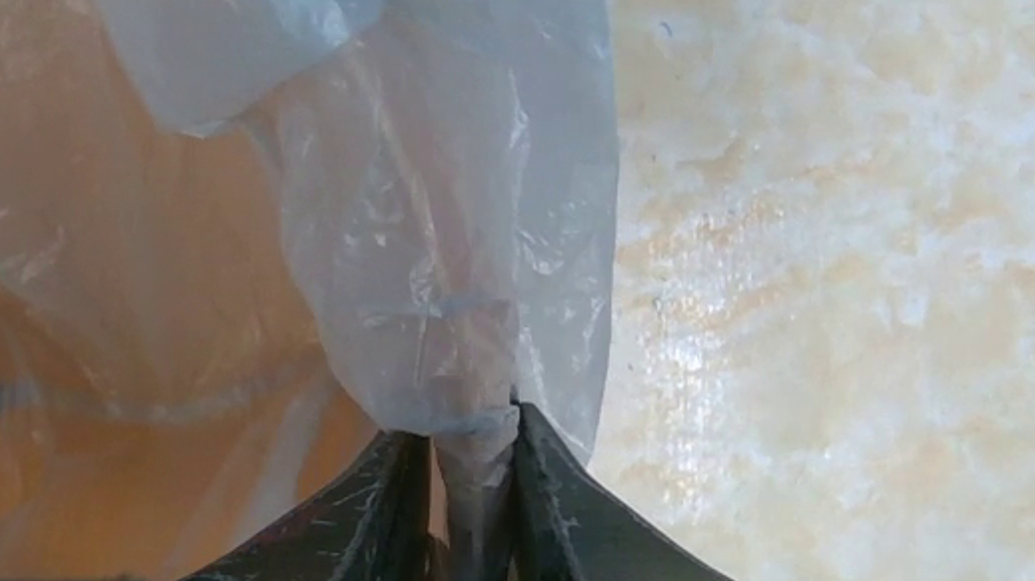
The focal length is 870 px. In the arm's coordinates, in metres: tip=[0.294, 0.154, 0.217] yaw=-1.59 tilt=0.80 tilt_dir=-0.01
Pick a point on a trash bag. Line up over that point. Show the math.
Trash bag: pixel (132, 150)
Spot straight below the gripper: (467, 420)
Gap right in the picture ≈ -0.109 m
Gap up in the picture ≈ 0.059 m
Picture right, in the arm's axes = (cos(yaw), sin(yaw)) = (cos(-1.59), sin(-1.59)) = (-0.019, -1.000)
Picture up, in the arm's axes = (-sin(yaw), cos(yaw)) = (1.000, -0.019)
Move = gap right * picture right + gap up * picture up = -0.109 * (-0.019, -1.000) + 0.059 * (1.000, -0.019) = (0.061, 0.108) m
Goal = tip + move = (0.294, 0.154) + (0.061, 0.108) = (0.355, 0.262) m
Length of the move = sqrt(0.061^2 + 0.108^2) = 0.124 m
Lined up to begin with (within 0.02 m)? 0.124 >= 0.02, so no
